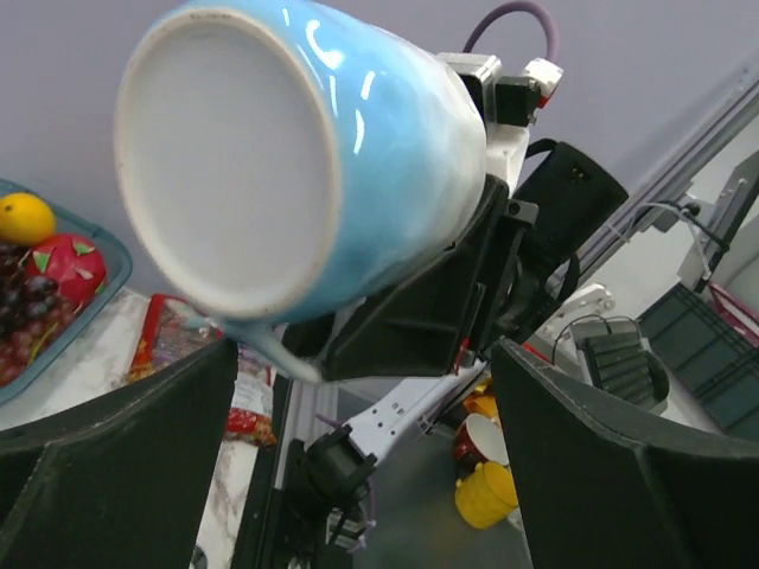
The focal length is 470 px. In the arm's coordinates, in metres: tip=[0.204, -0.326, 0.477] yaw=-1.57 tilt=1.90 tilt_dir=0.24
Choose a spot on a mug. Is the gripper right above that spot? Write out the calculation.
Mug: pixel (301, 151)
Where the gripper would land: (362, 348)
Gap right in the image ≈ -0.046 m
Gap up in the image ≈ -0.025 m (measured parallel to the ground, though from here the point appears above the landing spot)
Image right, in the arm's axes = (cos(yaw), sin(yaw)) = (cos(-1.57), sin(-1.57)) = (0.001, -1.000)
Image up, in the arm's axes = (-sin(yaw), cos(yaw)) = (1.000, 0.001)
Move = gap right · image right + gap up · image up = -0.046 · (0.001, -1.000) + (-0.025) · (1.000, 0.001) = (-0.025, 0.046) m
Target = tip + move = (0.204, -0.326) + (-0.025, 0.046) = (0.179, -0.280) m
Distance to move = √((-0.025)² + 0.046²) = 0.052 m
Lined up (within 0.02 m)? 0.052 ≥ 0.02, so no
